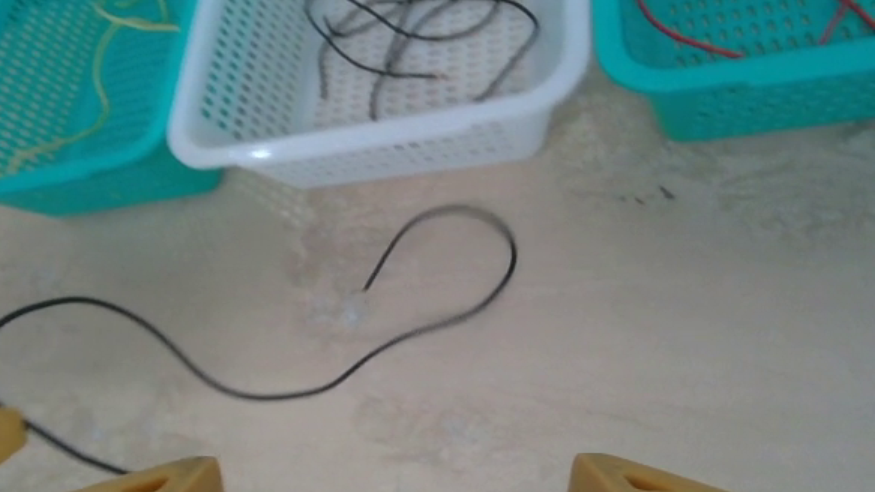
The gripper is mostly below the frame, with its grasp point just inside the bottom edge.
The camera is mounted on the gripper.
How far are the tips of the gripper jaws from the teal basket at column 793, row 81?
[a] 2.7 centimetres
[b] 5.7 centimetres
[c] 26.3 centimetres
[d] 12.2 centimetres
c
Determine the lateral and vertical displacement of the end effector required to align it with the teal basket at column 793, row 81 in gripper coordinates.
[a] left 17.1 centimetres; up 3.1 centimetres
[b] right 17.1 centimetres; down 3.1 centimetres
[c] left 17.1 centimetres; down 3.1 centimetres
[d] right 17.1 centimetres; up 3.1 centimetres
d
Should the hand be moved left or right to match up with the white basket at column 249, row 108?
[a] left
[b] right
a
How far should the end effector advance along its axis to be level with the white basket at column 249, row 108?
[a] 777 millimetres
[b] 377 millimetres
b
